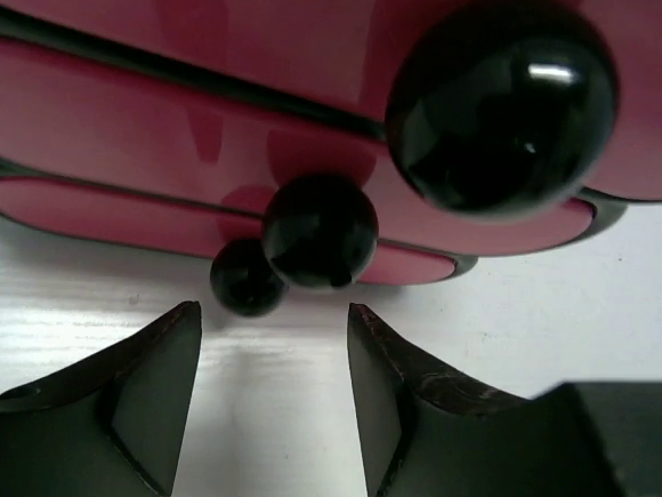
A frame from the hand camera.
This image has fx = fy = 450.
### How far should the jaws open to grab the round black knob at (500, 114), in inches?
1.2 in

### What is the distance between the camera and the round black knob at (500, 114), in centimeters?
5.8 cm

